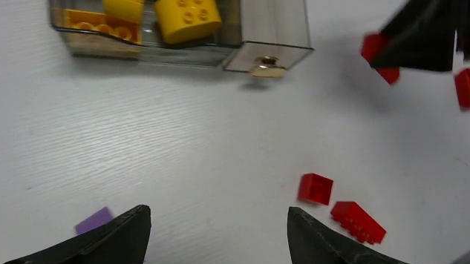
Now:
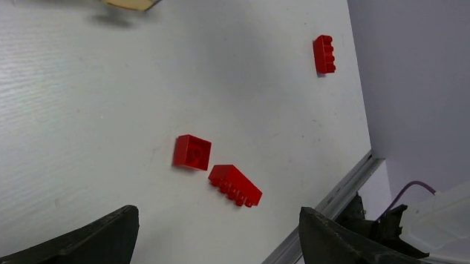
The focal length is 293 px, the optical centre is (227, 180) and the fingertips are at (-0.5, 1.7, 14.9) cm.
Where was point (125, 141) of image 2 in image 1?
[260, 177]
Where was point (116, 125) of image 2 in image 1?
[253, 165]
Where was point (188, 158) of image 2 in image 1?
[311, 193]
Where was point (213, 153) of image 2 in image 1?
[335, 190]
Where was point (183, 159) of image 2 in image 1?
[307, 193]
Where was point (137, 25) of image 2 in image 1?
[274, 87]
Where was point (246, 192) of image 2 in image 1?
[369, 229]
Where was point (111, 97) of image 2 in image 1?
[252, 143]
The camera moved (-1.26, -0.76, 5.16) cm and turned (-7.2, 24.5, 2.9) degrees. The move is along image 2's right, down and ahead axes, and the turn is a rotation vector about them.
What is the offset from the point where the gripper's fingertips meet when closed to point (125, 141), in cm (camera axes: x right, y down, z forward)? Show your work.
In image 1: (260, 177)
Lens distortion: small
Corrected for the turn = (260, 177) rotated by (7.2, -24.5, -2.9) degrees = (130, 140)
Shift in x = 130 - 125 = 5 px, too small to triangulate
Depth by eye ≈ 27.3 cm
Right of the camera = (x - centre x) * depth / focal length = (125 - 227) * 27.3 / 293 = -9.5 cm
Down from the camera = (y - centre y) * depth / focal length = (141 - 180) * 27.3 / 293 = -3.6 cm
From the fingertips = (right, down, depth) - fingertips = (-9.5, -3.6, 27.3) - (-0.5, 1.7, 14.9) = (-9.0, -5.3, 12.4) cm
Between the fingers? no
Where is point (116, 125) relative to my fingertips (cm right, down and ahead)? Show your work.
In image 1: (253, 165)
Lens distortion: small
Corrected for the turn = (253, 165) rotated by (7.2, -24.5, -2.9) degrees = (121, 127)
Shift in x = 121 - 116 = 5 px, too small to triangulate
Depth by eye ≈ 26.7 cm
Right of the camera = (x - centre x) * depth / focal length = (116 - 227) * 26.7 / 293 = -10.1 cm
Down from the camera = (y - centre y) * depth / focal length = (125 - 180) * 26.7 / 293 = -5.0 cm
From the fingertips = (right, down, depth) - fingertips = (-10.1, -5.0, 26.7) - (-0.5, 1.7, 14.9) = (-9.6, -6.7, 11.8) cm
Between the fingers? no
